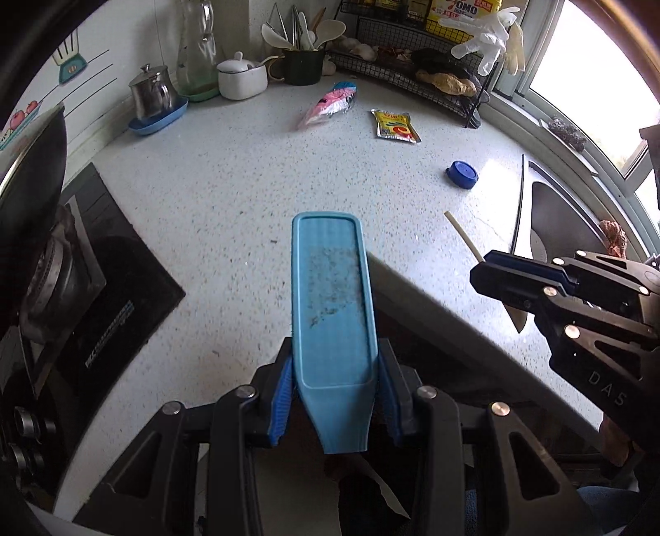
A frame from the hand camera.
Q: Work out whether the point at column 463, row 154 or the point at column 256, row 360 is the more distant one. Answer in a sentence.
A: Between the point at column 463, row 154 and the point at column 256, row 360, the more distant from the lens is the point at column 463, row 154.
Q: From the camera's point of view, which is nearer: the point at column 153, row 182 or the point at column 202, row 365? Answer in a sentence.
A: Weighing the point at column 153, row 182 against the point at column 202, row 365 for camera distance, the nearer is the point at column 202, row 365.
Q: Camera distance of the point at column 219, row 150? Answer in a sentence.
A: From the viewpoint of this photo, the point at column 219, row 150 is 29 centimeters away.
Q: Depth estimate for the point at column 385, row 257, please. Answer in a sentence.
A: In this image, the depth of the point at column 385, row 257 is roughly 23 centimeters.
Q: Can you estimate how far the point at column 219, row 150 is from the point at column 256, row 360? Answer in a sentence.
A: The distance separating the point at column 256, row 360 and the point at column 219, row 150 is roughly 27 centimeters.
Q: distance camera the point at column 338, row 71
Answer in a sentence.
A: Seen from the camera, the point at column 338, row 71 lies at a depth of 46 centimeters.
